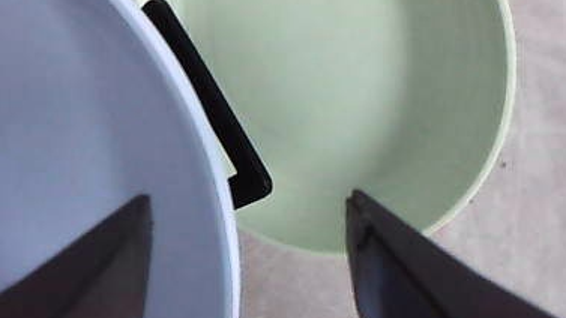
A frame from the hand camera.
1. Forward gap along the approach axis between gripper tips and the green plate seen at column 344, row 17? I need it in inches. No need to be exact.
8
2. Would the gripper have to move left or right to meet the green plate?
right
